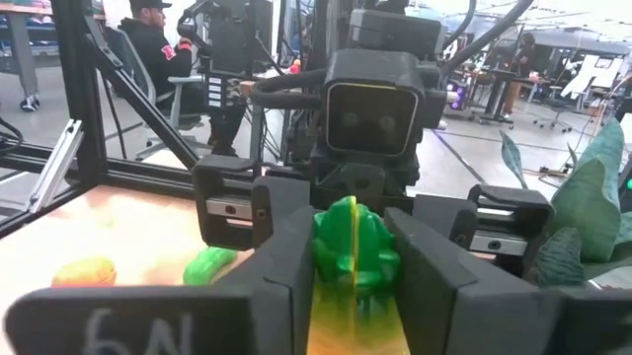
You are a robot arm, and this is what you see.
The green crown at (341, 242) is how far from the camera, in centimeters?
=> 8.9 cm from the camera.
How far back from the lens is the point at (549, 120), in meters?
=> Roughly 4.575 m.
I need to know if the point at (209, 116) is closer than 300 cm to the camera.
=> Yep
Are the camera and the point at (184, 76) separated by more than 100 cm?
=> Yep
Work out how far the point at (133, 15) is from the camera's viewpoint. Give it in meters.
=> Estimated at 2.126 m.
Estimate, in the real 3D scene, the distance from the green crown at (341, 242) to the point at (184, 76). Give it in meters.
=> roughly 2.531 m
